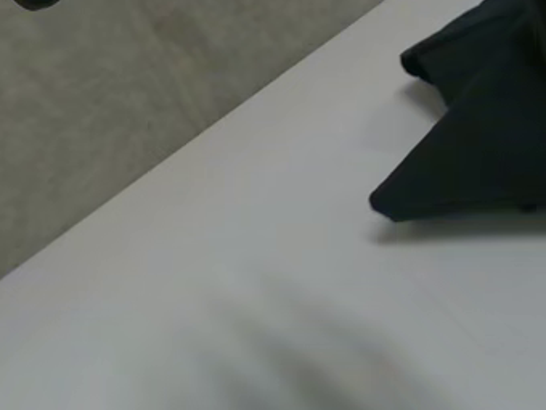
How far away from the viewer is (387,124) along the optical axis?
17.71 inches

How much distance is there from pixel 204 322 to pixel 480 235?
0.532 feet

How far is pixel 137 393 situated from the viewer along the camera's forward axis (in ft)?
1.147

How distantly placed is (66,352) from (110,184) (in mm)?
237

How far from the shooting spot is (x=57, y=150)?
0.600m

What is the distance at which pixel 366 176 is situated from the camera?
15.99 inches

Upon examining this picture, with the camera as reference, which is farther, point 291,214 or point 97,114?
point 97,114

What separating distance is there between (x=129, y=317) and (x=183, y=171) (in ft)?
0.666

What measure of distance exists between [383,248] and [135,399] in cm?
15.5

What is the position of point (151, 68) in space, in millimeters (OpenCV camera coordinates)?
(-122, -138, 626)

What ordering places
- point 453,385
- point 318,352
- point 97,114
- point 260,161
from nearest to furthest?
point 453,385 < point 318,352 < point 260,161 < point 97,114

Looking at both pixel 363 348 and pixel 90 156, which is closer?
pixel 363 348

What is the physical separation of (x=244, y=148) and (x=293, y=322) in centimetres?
25.7

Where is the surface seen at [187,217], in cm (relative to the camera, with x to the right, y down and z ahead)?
(-6.7, 0.9, 49.9)

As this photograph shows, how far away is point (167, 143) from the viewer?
2.134ft

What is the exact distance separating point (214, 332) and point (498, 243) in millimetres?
159

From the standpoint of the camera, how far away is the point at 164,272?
17.53 inches

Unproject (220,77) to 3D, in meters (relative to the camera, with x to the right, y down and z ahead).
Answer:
(-0.056, -0.135, 0.663)

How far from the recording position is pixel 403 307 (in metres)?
0.295

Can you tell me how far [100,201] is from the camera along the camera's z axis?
62.9 centimetres

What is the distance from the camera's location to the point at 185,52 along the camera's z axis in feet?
2.097

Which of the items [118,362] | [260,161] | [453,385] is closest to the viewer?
[453,385]
